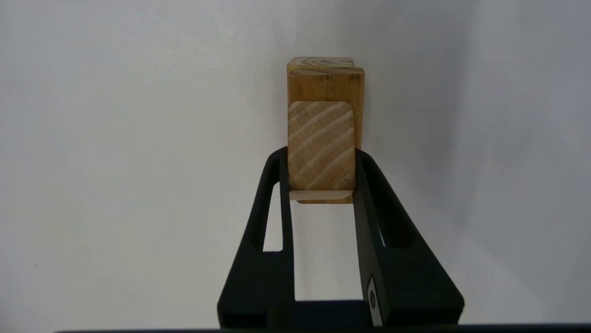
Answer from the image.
<question>At what distance from the camera does the flat rectangular building block seen at (x=326, y=83) appear?
A. 0.07 m
B. 0.04 m
C. 0.10 m
D. 0.03 m</question>
<answer>C.</answer>
<question>At what distance from the camera does the small tan triangular building block seen at (x=321, y=143) appear?
A. 0.10 m
B. 0.26 m
C. 0.06 m
D. 0.16 m</question>
<answer>A.</answer>
<question>At what distance from the camera does the spot at pixel (x=59, y=106) appear?
A. 0.40 m
B. 1.91 m
C. 0.18 m
D. 0.87 m</question>
<answer>C.</answer>
<question>At what distance from the camera does the spot at pixel (x=323, y=174) appear?
A. 0.10 m
B. 0.16 m</question>
<answer>A.</answer>
